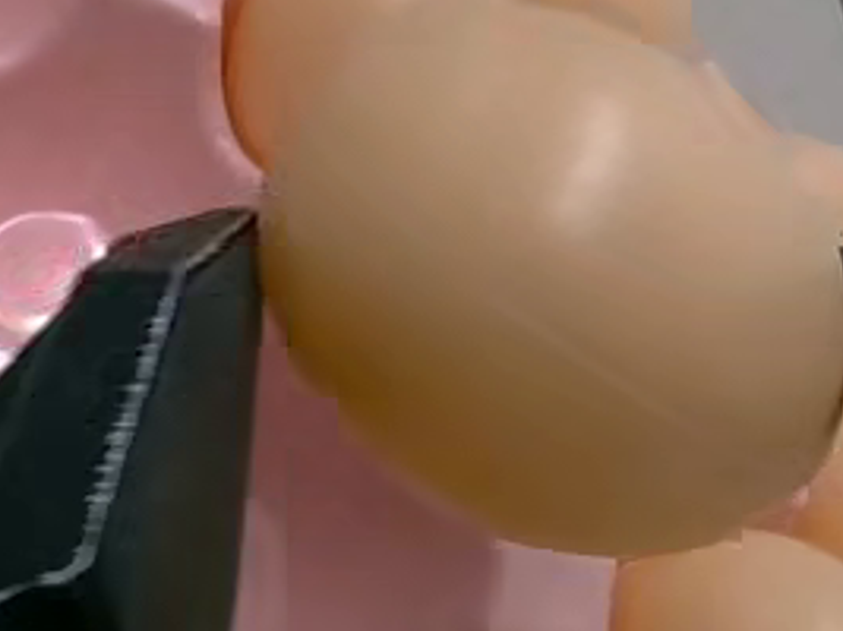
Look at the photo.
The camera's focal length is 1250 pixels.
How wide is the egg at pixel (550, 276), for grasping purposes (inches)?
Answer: approximately 1.9 in
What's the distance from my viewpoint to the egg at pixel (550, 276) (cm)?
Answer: approximately 8.5 cm
